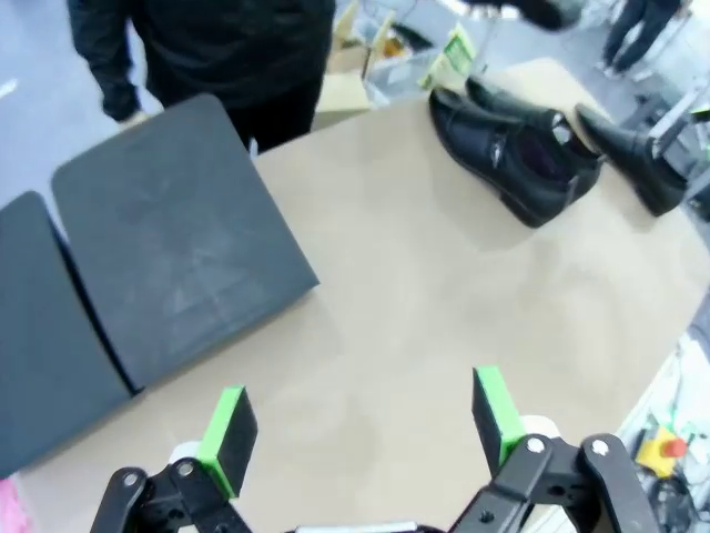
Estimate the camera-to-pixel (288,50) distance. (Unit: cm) approx. 53.4cm
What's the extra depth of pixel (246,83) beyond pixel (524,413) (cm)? approx. 11.1cm
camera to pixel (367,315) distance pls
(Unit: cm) approx. 46.4cm
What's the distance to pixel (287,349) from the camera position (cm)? approx. 43.5cm
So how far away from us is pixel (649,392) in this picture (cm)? approx. 61.1cm
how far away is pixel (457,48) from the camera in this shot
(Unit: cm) approx. 162.7cm
